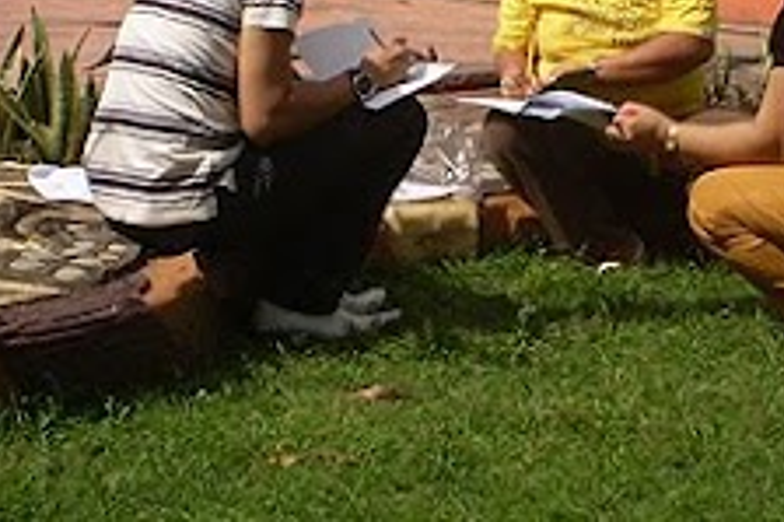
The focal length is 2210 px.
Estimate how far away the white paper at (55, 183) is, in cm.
585.9
